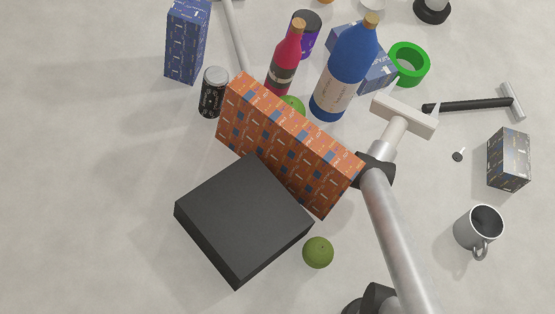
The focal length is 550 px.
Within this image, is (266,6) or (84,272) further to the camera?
(266,6)

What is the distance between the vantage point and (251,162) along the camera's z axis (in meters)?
1.137

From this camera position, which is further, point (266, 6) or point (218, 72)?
point (266, 6)

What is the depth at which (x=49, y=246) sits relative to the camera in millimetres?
1041

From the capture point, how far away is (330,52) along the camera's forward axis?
1.418 m

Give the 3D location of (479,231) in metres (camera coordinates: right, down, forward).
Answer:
(0.456, 0.169, 1.252)

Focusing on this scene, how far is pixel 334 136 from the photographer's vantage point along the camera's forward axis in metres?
1.299

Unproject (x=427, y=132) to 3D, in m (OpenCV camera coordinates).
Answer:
(0.324, -0.053, 1.194)

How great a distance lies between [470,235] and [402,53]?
1.687 feet

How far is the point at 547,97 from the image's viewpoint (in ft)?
4.949

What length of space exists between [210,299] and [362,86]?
624 mm

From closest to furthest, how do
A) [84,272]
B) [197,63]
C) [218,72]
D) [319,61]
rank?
[84,272]
[218,72]
[197,63]
[319,61]

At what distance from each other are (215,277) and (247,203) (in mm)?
157

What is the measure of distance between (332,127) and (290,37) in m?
0.258

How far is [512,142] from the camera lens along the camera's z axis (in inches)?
51.61

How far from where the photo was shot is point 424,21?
1543 mm

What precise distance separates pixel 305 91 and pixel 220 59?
21.9 cm

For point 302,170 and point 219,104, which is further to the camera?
point 219,104

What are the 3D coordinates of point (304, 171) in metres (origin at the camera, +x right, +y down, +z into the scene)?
(0.052, 0.029, 1.097)

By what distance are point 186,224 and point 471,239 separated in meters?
0.607

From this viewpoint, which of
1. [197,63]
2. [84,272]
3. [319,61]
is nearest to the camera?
[84,272]

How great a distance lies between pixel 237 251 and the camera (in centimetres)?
103.9

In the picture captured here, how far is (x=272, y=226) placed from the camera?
1.078 meters
